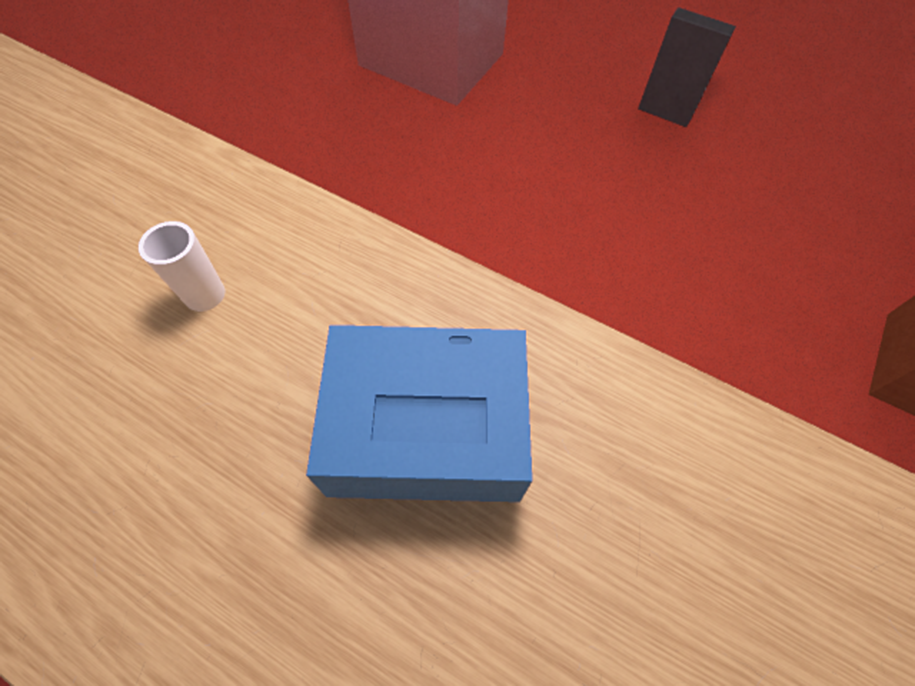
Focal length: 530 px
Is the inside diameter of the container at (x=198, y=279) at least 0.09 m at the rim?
no

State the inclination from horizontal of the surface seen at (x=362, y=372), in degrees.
0°

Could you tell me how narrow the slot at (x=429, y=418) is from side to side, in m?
0.04 m

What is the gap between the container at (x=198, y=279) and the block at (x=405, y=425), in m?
0.14 m

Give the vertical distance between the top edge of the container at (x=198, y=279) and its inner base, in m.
0.08 m

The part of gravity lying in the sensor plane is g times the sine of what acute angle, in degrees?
28°

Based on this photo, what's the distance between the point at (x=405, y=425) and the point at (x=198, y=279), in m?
0.25 m

